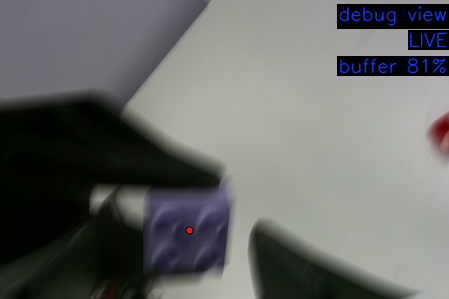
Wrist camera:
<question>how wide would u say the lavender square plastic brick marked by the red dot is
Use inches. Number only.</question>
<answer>1.2</answer>
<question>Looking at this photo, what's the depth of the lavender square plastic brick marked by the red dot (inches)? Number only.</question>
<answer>5.5</answer>
